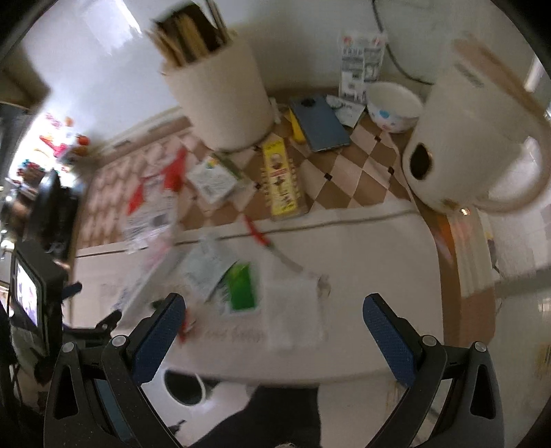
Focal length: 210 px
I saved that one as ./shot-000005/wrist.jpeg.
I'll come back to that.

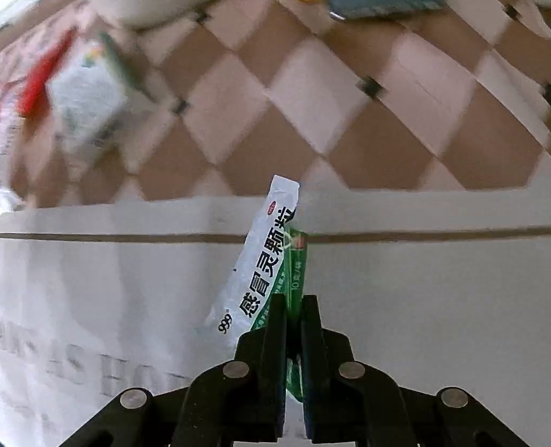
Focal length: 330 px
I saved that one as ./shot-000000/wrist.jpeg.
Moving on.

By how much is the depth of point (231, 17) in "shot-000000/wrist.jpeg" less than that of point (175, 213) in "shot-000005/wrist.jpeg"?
13.7 cm
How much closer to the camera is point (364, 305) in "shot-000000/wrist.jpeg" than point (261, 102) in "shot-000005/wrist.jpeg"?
17.2 cm
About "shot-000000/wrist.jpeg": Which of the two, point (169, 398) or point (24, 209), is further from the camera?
point (24, 209)
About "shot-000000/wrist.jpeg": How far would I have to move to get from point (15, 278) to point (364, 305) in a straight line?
26.6 cm
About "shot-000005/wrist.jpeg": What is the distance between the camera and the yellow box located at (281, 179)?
31.8 cm
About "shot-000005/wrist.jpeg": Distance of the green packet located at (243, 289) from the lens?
29.7 cm
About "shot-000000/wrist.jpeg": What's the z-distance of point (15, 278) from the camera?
21.0 cm
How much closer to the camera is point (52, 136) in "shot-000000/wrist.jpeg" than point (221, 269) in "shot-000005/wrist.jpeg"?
7.6 cm
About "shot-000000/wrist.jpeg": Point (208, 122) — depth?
19.6 cm
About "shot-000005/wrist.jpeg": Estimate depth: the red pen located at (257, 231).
32.2 cm
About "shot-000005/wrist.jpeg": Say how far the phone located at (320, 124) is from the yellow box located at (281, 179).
13.8 cm
